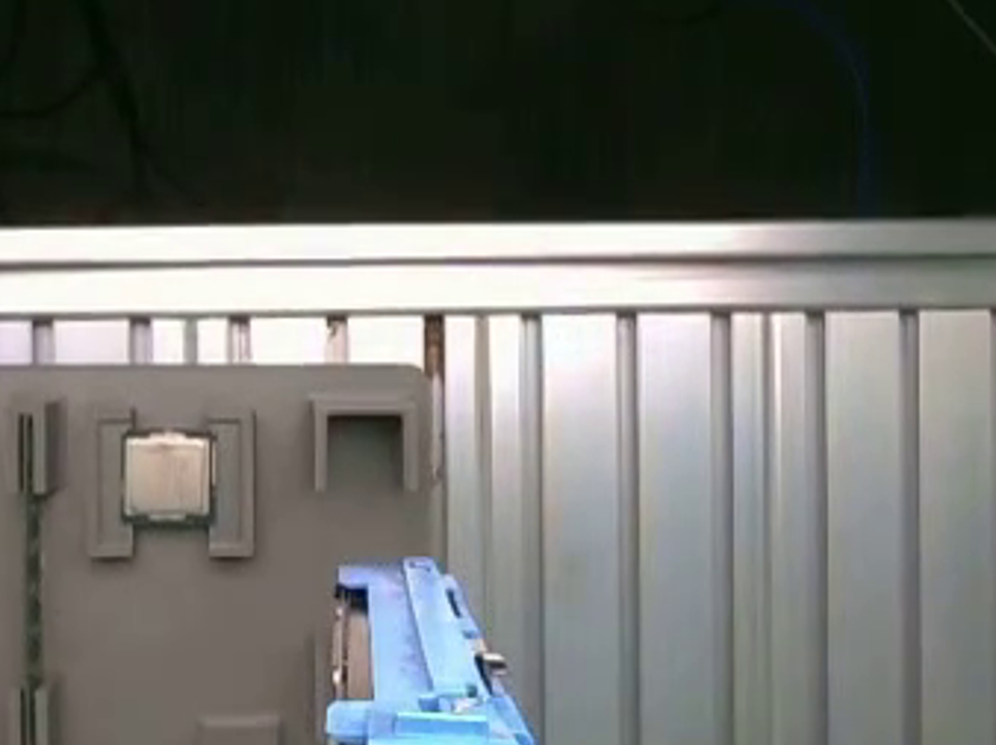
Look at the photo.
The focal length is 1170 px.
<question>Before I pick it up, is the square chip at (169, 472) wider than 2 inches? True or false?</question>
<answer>false</answer>
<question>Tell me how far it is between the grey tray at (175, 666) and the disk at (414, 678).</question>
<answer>12.5 inches</answer>
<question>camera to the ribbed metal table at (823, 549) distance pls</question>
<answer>19.1 inches</answer>
